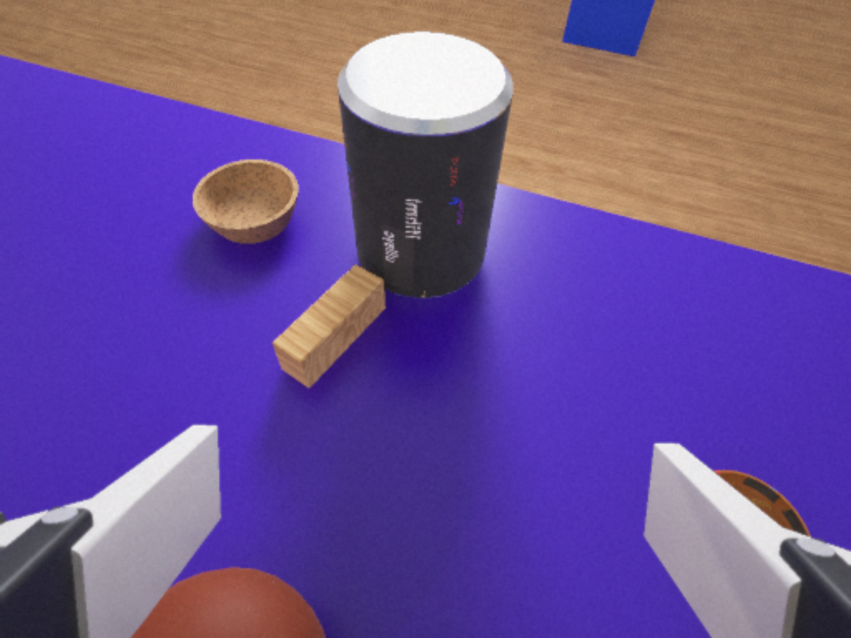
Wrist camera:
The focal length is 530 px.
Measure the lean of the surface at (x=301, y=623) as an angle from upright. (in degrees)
24
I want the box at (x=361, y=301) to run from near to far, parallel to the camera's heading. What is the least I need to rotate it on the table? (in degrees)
33
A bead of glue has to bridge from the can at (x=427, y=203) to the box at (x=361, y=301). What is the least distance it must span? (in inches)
0.3
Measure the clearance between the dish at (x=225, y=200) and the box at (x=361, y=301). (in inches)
2.4
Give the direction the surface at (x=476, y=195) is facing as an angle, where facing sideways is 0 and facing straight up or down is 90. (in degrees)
0
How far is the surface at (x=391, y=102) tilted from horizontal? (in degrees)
0
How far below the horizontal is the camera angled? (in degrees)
54
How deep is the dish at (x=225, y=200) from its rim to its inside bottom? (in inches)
0.6
